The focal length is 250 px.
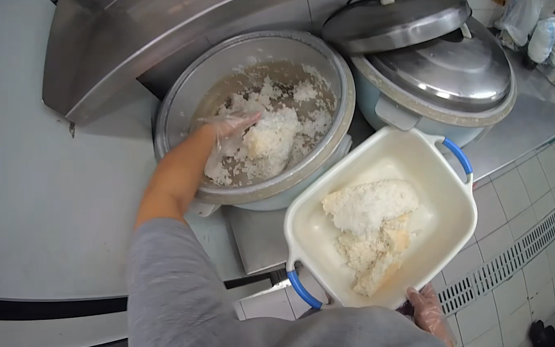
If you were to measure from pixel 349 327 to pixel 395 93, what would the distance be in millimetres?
407

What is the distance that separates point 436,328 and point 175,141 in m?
0.677

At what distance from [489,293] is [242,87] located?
1.738 metres

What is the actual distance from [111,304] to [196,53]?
0.639 meters

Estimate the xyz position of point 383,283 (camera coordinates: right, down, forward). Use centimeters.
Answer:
(24.5, 25.5, 50.6)

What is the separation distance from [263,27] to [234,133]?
0.380m

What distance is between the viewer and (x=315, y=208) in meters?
0.615

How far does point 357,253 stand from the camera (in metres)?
0.552

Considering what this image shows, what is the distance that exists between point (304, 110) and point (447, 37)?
40.9 cm

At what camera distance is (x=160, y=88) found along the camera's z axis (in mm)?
669

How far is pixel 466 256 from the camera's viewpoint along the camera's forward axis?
44.38 inches

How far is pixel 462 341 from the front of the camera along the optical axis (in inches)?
36.76

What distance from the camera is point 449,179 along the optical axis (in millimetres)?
468

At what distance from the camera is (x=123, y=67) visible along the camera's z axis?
24.5 cm

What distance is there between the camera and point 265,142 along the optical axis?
547 mm

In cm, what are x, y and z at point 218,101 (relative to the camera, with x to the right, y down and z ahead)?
(-17.8, -21.6, 71.3)

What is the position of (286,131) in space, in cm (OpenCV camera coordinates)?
(1.9, -9.4, 55.7)

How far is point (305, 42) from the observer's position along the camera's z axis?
1.739 ft
